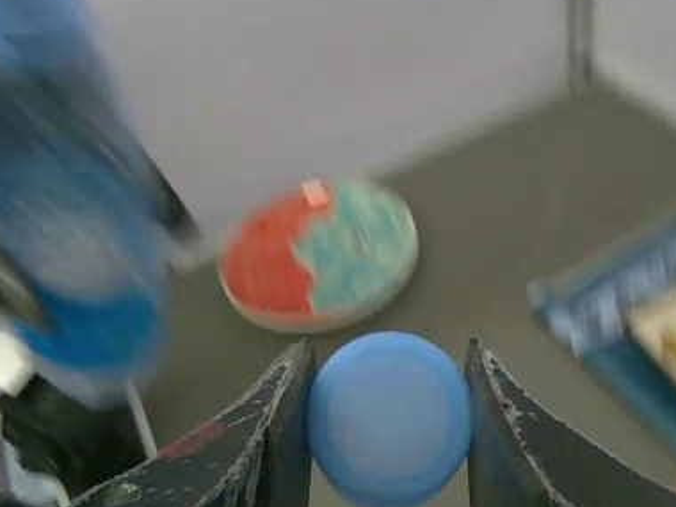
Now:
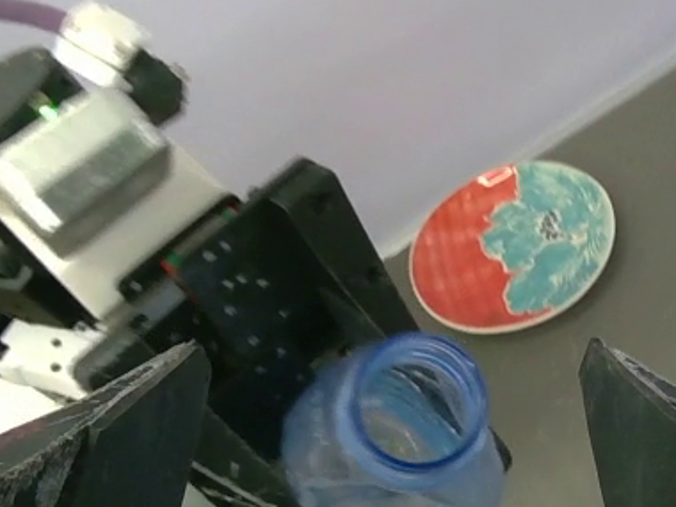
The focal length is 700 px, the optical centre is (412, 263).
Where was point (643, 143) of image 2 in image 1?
[447, 183]
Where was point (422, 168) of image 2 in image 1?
[245, 181]
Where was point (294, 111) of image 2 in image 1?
[126, 100]
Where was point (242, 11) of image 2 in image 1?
out of view
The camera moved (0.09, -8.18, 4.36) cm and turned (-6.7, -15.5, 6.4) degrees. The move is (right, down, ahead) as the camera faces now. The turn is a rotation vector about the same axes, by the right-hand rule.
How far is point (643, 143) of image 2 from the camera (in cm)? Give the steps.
Match in image 1: (447, 183)
Lens distortion: small
Corrected for the turn = (447, 183) rotated by (6.7, 15.5, -6.4) degrees = (632, 77)
Disparity in y = 77 - 143 = -66 px
Pixels from centre = 77 - 263 = -186 px
Depth = (focal length * move down - pixels from centre * move ahead) / disparity = (700 * (-8.18) - (-186) * 4.36) / (-66) = (-5726 - (-810.96)) / (-66) = -4915.04 / (-66) = 74.5 cm
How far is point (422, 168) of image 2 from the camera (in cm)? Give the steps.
Match in image 1: (245, 181)
Lens distortion: small
Corrected for the turn = (245, 181) rotated by (6.7, 15.5, -6.4) degrees = (423, 108)
Disparity in y = 108 - 168 = -60 px
Pixels from centre = 108 - 263 = -155 px
Depth = (focal length * move down - pixels from centre * move ahead) / disparity = (700 * (-8.18) - (-155) * 4.36) / (-60) = (-5726 - (-675.8)) / (-60) = -5050.2 / (-60) = 84.2 cm
